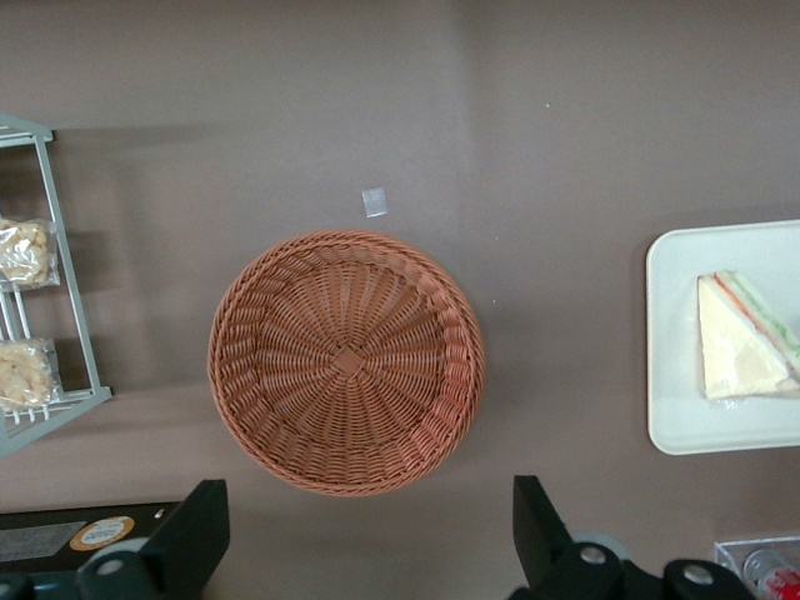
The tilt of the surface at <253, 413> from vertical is 31°.
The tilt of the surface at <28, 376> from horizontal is 5°.
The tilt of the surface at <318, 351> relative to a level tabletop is 0°.
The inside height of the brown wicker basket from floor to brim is 5 centimeters.
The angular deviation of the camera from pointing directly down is 8°.
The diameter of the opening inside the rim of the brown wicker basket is 27 centimeters.
